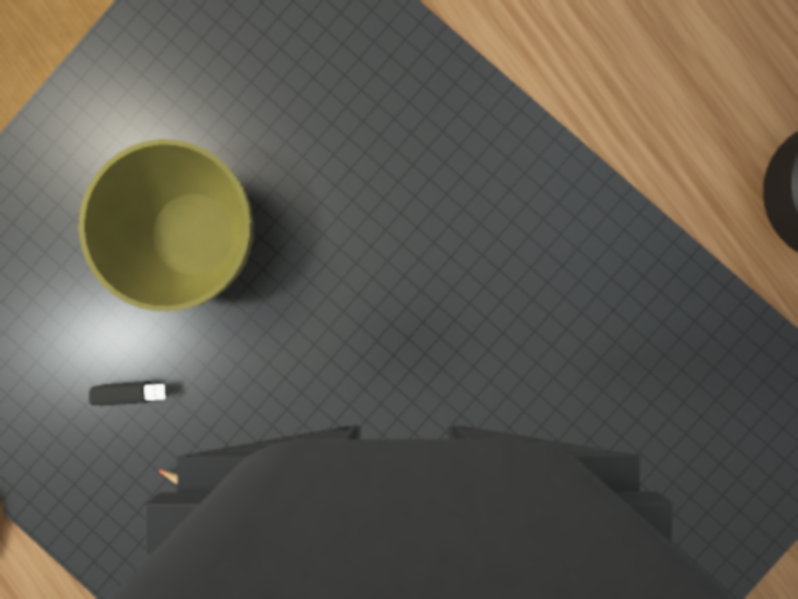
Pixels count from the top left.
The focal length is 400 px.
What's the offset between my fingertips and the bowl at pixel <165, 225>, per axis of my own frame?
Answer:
Left: 5.8in, up: 3.8in, forward: 4.2in
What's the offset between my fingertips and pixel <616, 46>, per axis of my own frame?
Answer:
Right: 5.3in, up: 8.2in, forward: 4.2in
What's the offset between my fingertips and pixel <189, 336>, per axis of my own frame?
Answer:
Left: 5.3in, up: 1.0in, forward: 4.4in
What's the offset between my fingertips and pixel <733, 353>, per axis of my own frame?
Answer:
Right: 8.1in, up: 0.6in, forward: 4.1in
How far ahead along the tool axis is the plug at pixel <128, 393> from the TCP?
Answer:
3.9in
